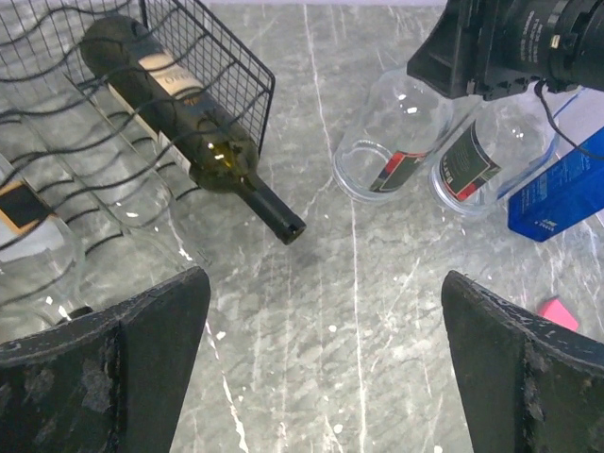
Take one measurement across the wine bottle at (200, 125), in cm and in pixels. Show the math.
True size ≈ 6.6 cm
Edge pixels: (172, 152), (221, 106)
Size in pixels = sqrt((221 - 172)^2 + (152 - 106)^2) = 67 px
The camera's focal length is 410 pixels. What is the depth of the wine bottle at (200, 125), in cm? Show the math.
Depth = focal length * true size / size in pixels = 410 * 6.6 / 67 = 40.4 cm
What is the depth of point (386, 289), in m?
0.465
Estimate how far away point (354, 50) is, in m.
0.626
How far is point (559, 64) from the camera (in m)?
0.255
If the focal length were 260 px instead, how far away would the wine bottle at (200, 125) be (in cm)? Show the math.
Depth = focal length * true size / size in pixels = 260 * 6.6 / 67 = 25.6 cm
